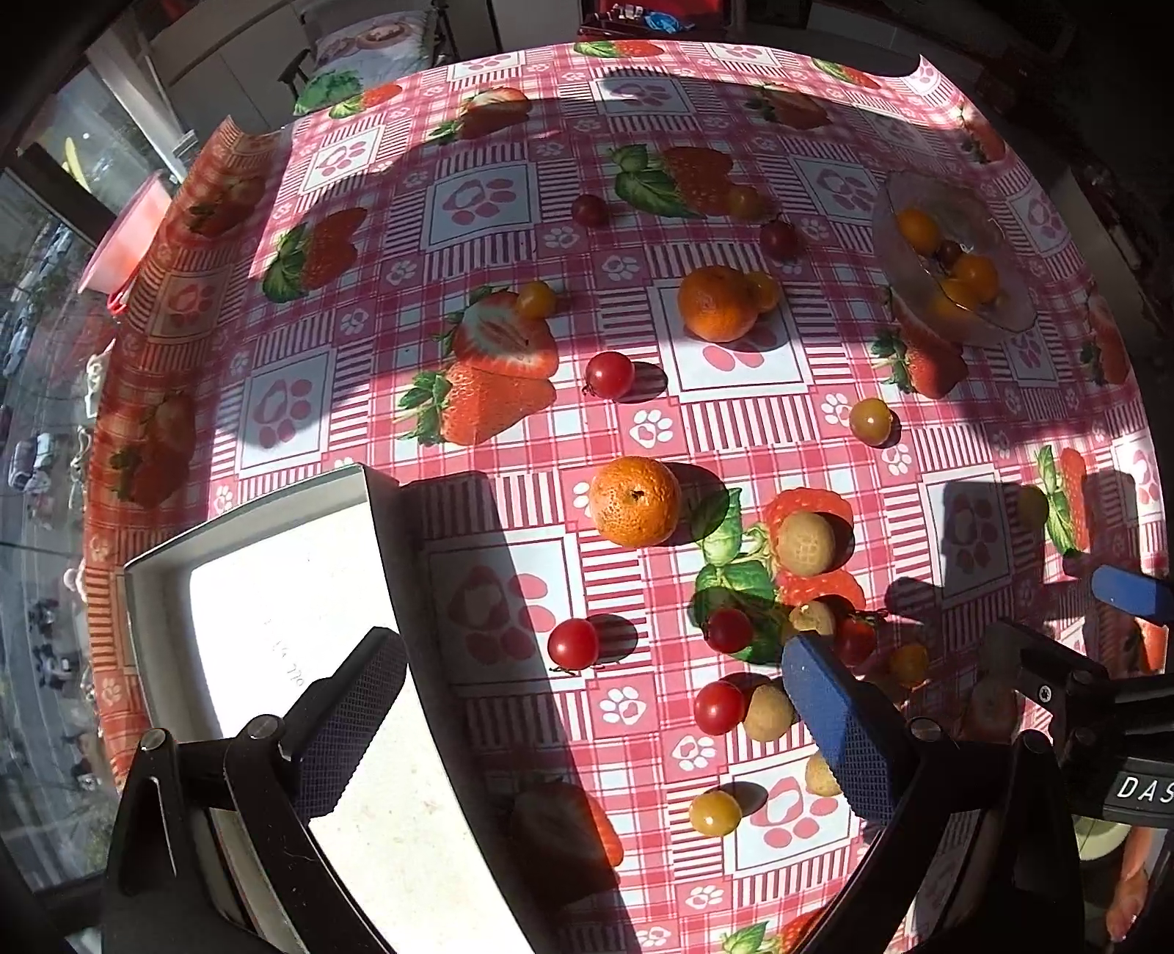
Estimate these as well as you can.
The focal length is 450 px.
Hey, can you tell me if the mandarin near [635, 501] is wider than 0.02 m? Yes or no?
Yes
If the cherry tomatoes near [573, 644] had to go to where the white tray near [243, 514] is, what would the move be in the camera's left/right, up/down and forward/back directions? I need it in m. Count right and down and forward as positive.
[-0.16, -0.05, 0.00]
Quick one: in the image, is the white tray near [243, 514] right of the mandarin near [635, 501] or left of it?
left
